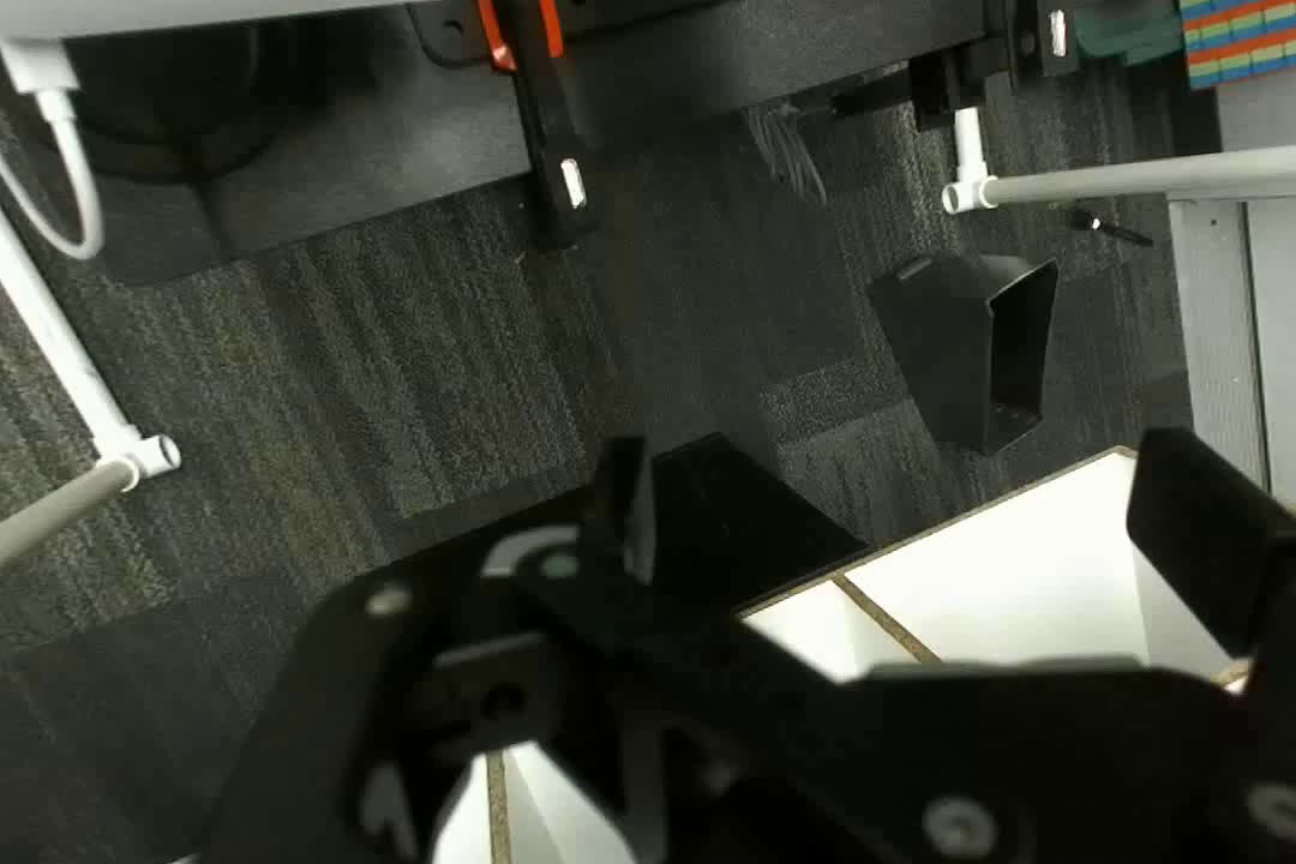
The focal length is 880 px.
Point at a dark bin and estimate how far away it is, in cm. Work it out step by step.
Position in the image: (960, 348)
Edges: (889, 346), (1046, 360)
Size in the image = √((1046 − 889)² + (360 − 346)²) = 158 px
Actual size ≈ 21.5 cm
Depth = focal length × actual size / size in the image = 880 × 21.5 / 158 = 119.7 cm
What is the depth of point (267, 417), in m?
1.026
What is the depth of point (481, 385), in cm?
109.6
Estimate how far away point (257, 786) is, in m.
0.078
